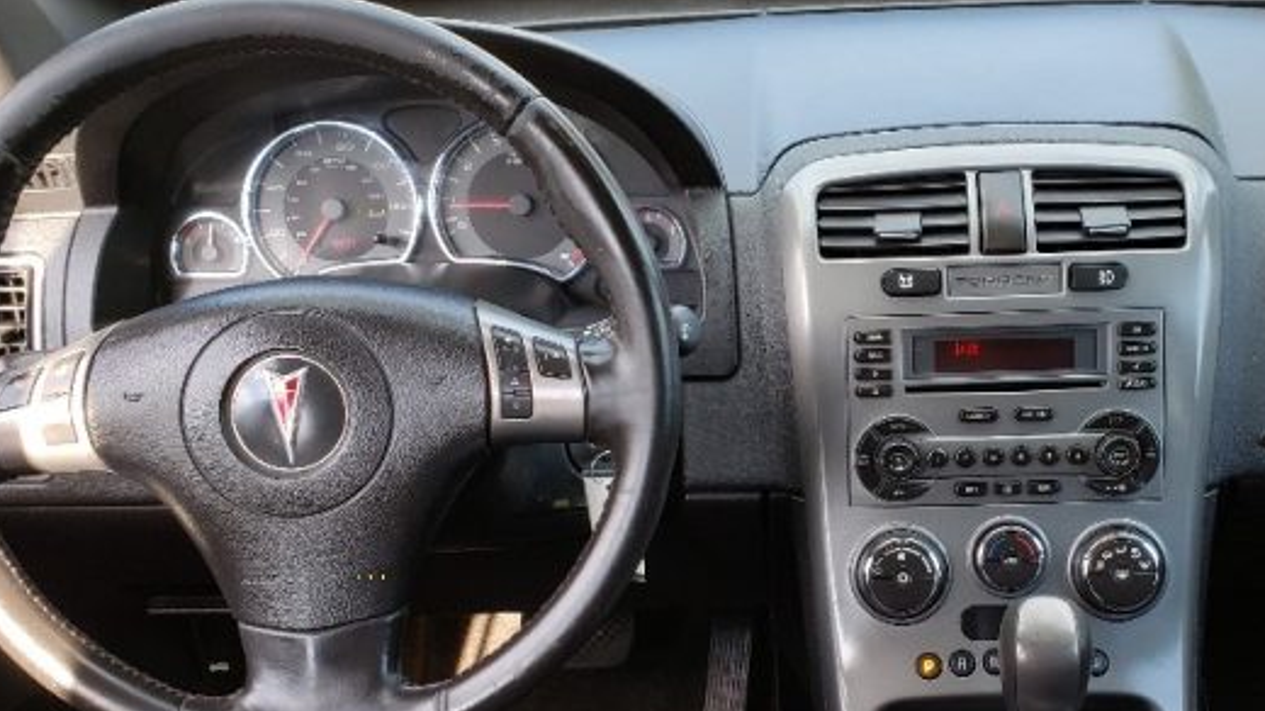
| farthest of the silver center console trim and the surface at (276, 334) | the silver center console trim |
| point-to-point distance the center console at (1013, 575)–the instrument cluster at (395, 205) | 0.423 metres |
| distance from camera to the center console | 1.067 metres |
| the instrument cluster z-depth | 1.070 metres |
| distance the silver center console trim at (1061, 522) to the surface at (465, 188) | 0.402 metres |
